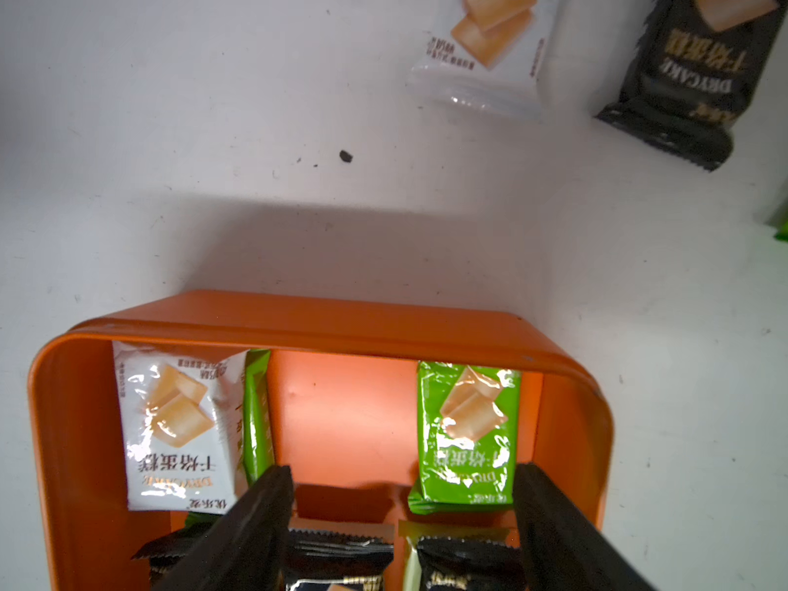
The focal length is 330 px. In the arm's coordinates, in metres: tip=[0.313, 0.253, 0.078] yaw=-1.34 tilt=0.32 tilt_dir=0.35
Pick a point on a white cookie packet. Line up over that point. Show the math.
White cookie packet: pixel (176, 425)
Where the gripper would land: (405, 383)
Offset right in the image ~ -0.091 m
Offset up in the image ~ -0.005 m
Image right, in the arm's axes = (cos(yaw), sin(yaw)) = (cos(-1.34), sin(-1.34)) = (0.229, -0.973)
Image up, in the arm's axes = (-sin(yaw), cos(yaw)) = (0.973, 0.229)
Move = offset right * image right + offset up * image up = -0.091 * (0.229, -0.973) + (-0.005) * (0.973, 0.229) = (-0.026, 0.087) m
New position = tip + move = (0.313, 0.253) + (-0.026, 0.087) = (0.287, 0.340) m
Length of the move = sqrt((-0.026)**2 + 0.087**2) = 0.091 m
Lined up before moving (within 0.02 m)? 0.091 >= 0.02, so no
